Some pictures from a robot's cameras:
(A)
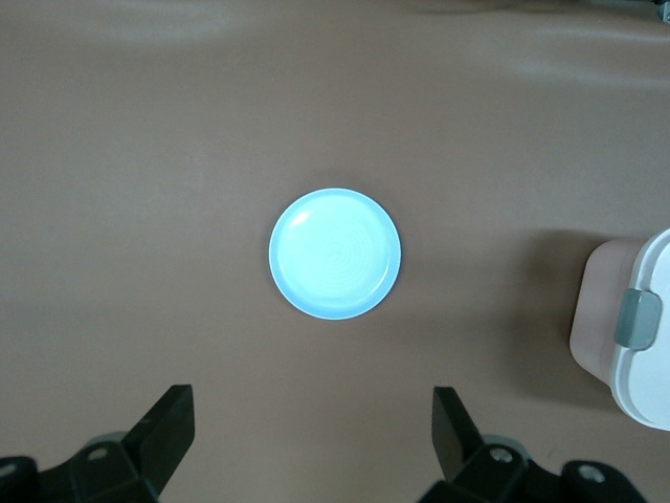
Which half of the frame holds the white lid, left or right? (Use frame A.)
right

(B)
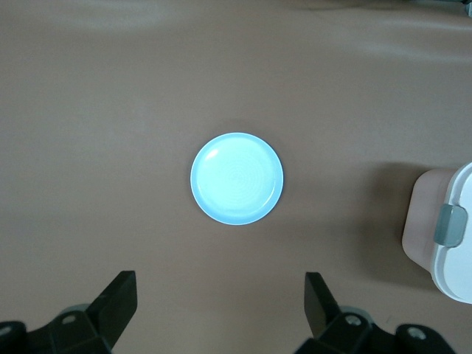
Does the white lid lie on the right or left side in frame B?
right

